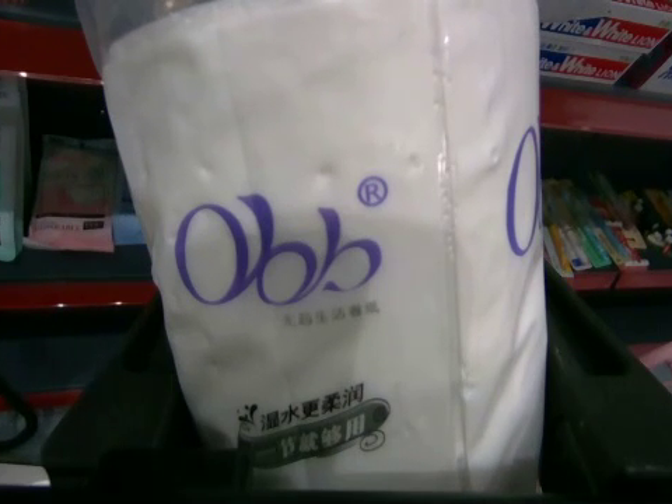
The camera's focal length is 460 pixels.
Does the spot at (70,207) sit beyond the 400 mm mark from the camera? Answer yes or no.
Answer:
Yes.
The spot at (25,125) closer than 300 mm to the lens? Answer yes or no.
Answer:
No.
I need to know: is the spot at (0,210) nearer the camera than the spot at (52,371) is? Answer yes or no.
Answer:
Yes.
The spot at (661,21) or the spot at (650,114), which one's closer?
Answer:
The spot at (661,21).
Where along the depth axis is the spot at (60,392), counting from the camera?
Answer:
910 mm.
